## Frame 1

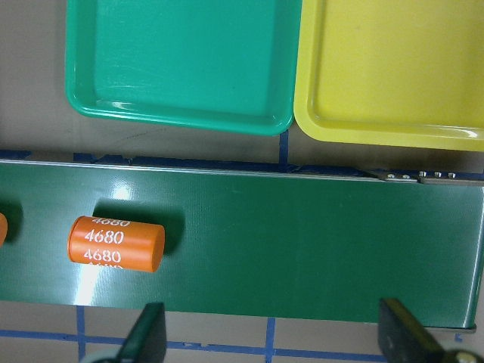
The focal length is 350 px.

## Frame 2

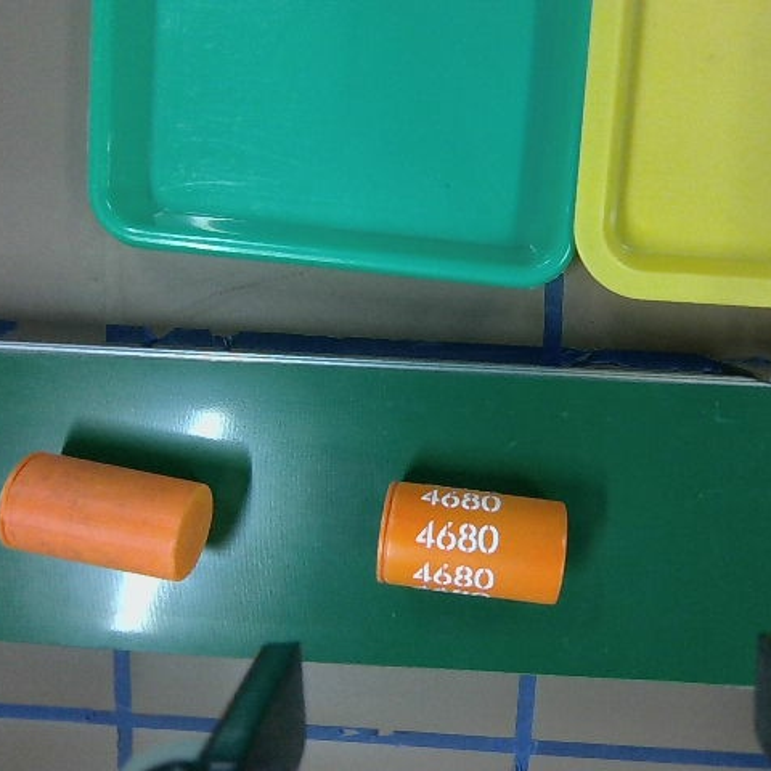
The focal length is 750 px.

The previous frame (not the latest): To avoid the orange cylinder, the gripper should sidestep right.
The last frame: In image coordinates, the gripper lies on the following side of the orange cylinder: right.
